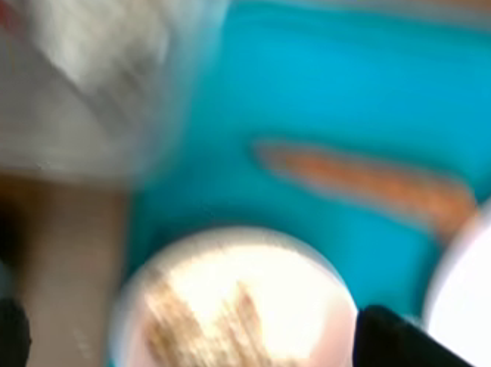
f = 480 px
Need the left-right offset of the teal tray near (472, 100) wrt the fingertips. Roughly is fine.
6 inches right or so.
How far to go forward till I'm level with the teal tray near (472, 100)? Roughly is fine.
7 inches from the fingertips.
